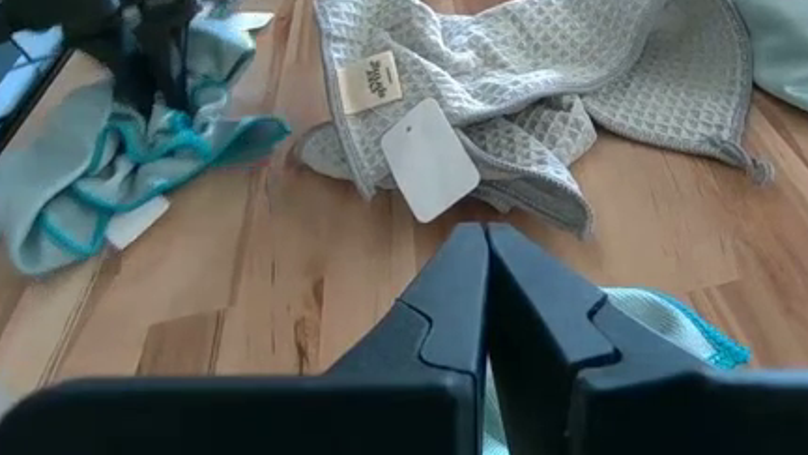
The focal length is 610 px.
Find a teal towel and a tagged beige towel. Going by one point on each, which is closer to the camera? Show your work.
Teal towel: pixel (103, 173), depth ≈ 35.6 cm
Tagged beige towel: pixel (533, 70), depth ≈ 31.5 cm
Compare the depths: 31.5 < 35.6
Closer: tagged beige towel
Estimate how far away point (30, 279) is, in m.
0.336
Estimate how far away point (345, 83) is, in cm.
30.5
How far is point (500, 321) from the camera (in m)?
0.088
